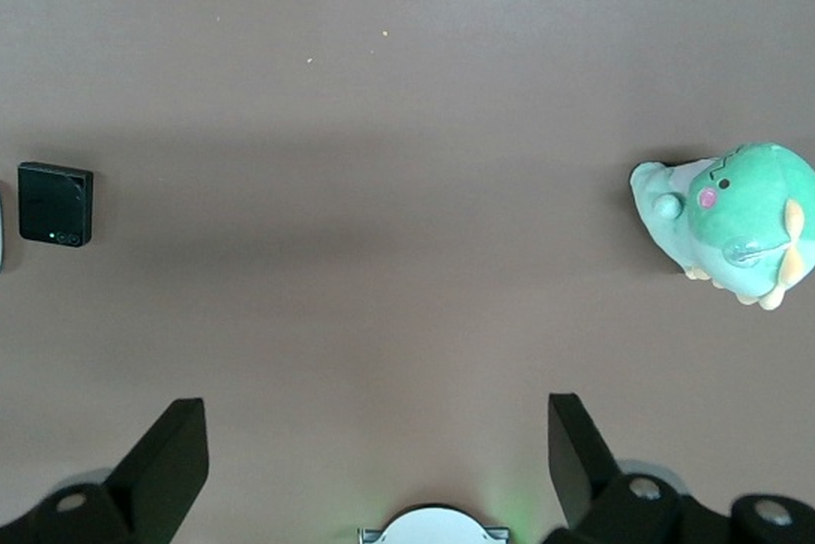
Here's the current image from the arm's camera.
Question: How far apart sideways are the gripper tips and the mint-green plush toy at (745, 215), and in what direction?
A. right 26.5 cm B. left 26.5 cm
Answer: A. right 26.5 cm

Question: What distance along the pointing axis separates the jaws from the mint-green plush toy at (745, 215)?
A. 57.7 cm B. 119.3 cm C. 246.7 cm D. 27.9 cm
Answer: D. 27.9 cm

